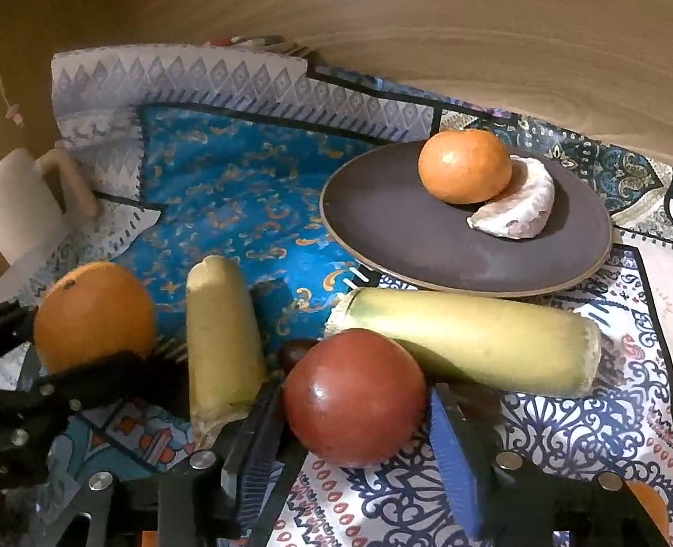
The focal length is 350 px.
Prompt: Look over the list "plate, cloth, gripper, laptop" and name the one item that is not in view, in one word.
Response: Laptop

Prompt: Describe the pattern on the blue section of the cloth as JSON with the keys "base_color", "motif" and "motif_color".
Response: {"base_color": "blue", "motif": "small swirling floral shapes", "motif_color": "yellow-orange"}

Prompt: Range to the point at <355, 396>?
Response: 0.099 m

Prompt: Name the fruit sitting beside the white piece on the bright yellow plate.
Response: The plate is dark grey; an orange citrus fruit.

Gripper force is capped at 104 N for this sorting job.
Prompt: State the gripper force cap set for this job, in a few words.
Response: 104 N

